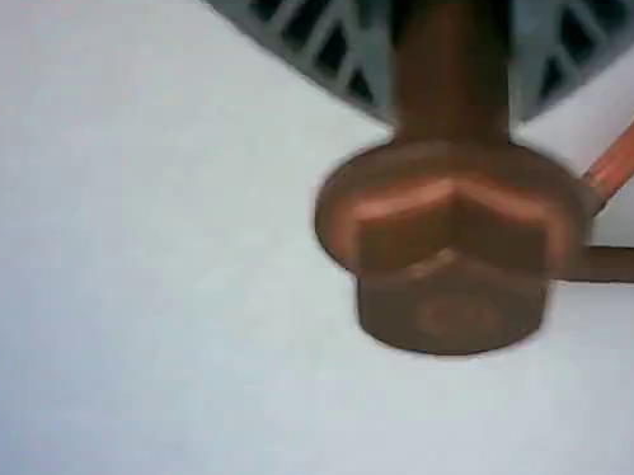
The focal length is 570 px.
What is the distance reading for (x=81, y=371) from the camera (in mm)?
320

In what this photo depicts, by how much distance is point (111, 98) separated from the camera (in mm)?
361

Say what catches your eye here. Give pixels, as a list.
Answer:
- bolt [451, 241]

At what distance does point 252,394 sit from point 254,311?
44mm

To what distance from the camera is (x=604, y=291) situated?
0.301 metres

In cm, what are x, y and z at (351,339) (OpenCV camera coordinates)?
(1.8, 5.5, 30.8)

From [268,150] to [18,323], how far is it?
17.6 cm

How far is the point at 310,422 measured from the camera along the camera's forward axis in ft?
0.984

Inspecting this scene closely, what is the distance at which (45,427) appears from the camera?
1.030 ft

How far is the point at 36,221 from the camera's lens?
0.346 meters

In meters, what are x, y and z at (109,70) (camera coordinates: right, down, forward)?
(-0.134, -0.108, 0.367)

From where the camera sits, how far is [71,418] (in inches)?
12.35

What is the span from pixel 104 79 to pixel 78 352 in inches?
6.76

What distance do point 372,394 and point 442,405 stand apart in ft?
0.116

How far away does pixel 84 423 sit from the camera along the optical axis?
31.2 centimetres
